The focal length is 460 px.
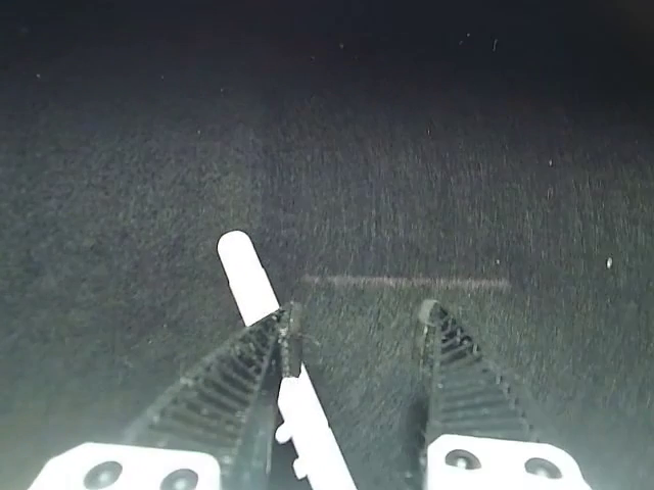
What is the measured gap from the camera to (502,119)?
18.5 cm

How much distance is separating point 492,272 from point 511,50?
3.69 inches

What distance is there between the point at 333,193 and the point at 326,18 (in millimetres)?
70

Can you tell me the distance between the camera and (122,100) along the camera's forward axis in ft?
0.530

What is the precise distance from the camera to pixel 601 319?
0.175 m

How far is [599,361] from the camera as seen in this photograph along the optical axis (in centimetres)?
17.1

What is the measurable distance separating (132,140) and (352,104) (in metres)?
0.080

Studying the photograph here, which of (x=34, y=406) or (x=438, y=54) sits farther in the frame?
(x=438, y=54)

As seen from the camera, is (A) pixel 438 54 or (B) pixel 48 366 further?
(A) pixel 438 54

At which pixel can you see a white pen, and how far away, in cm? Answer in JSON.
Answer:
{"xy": [250, 279], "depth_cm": 15.5}

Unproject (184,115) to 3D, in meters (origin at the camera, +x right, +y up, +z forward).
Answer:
(-0.049, 0.043, 0.164)

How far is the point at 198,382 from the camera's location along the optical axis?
9.8cm

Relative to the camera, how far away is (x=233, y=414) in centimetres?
8.9

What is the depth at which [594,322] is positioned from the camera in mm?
174

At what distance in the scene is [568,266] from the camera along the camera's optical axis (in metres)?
0.177

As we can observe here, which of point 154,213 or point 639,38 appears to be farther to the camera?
point 639,38

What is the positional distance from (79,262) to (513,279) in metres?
0.150

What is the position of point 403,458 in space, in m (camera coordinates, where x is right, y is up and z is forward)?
(0.026, -0.072, 0.153)
